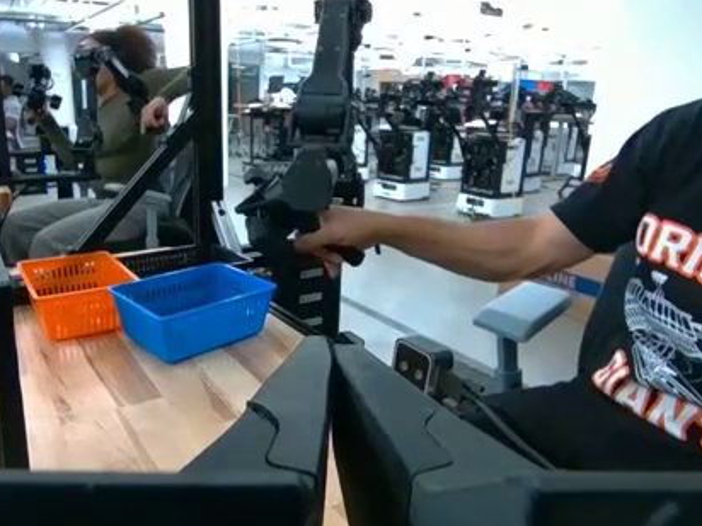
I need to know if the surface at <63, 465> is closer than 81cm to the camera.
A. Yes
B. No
A
